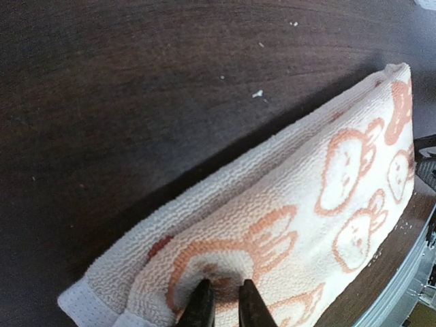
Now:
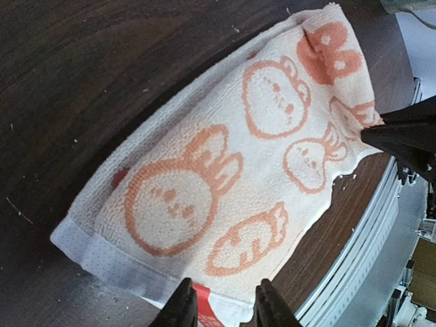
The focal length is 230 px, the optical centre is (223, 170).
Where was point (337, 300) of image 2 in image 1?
out of view
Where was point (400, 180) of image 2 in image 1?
[426, 242]
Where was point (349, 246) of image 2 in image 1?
[391, 283]
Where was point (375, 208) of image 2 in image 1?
[410, 258]
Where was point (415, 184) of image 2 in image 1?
[431, 251]
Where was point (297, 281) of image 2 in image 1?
[364, 299]
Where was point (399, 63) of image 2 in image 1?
out of view
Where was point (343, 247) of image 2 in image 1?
[389, 282]
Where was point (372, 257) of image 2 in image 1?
[396, 300]
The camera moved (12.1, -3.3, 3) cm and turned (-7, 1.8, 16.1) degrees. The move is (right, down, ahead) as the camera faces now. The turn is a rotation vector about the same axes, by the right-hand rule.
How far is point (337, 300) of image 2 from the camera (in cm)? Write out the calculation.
In image 1: out of view, so can't triangulate
Depth ≈ 24.9 cm
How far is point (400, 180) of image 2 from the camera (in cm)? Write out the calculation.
In image 1: (426, 242)
Lens distortion: too large to triangulate
Depth ≈ 32.9 cm
